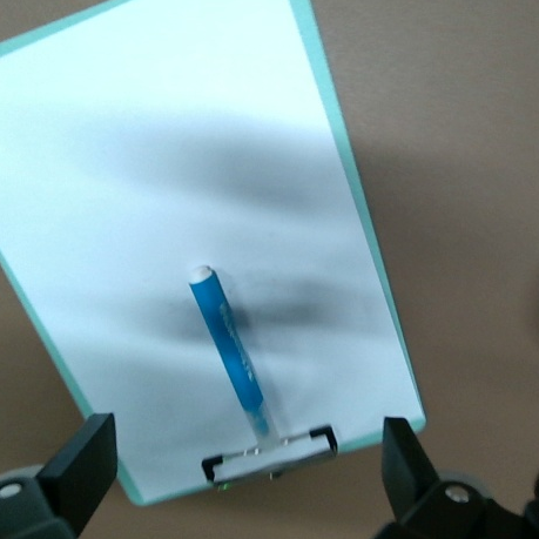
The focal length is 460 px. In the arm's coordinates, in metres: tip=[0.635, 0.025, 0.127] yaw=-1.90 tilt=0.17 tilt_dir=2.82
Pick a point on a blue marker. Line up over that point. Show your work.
Blue marker: pixel (203, 283)
Going straight down, the gripper lands at: (263, 302)
Gap right in the image ~ -0.033 m
Gap up in the image ~ 0.017 m
Image right, in the arm's axes = (cos(yaw), sin(yaw)) = (cos(-1.90), sin(-1.90)) = (-0.323, -0.946)
Image up, in the arm's axes = (-sin(yaw), cos(yaw)) = (0.946, -0.323)
Move = gap right * image right + gap up * image up = -0.033 * (-0.323, -0.946) + 0.017 * (0.946, -0.323) = (0.027, 0.026) m
New position = tip + move = (0.635, 0.025) + (0.027, 0.026) = (0.662, 0.051) m
Distance to move = sqrt(0.027**2 + 0.026**2) = 0.037 m
Lined up before the move (within 0.02 m)? 0.037 >= 0.02, so no
